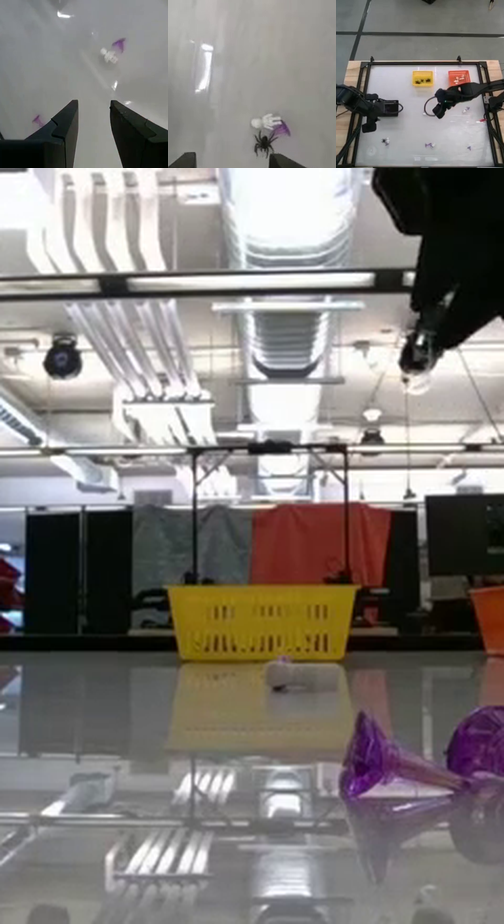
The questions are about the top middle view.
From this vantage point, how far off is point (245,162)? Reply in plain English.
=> 348 millimeters or so.
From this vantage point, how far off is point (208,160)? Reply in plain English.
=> 334 millimeters or so.
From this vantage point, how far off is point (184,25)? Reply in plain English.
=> 332 millimeters or so.
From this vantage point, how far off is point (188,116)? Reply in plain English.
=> 329 millimeters or so.
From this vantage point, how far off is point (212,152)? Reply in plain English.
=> 336 millimeters or so.
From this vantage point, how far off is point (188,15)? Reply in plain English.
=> 334 millimeters or so.
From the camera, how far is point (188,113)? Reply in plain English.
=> Depth: 329 millimeters.
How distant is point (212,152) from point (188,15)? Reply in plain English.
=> Approximately 163 millimeters.
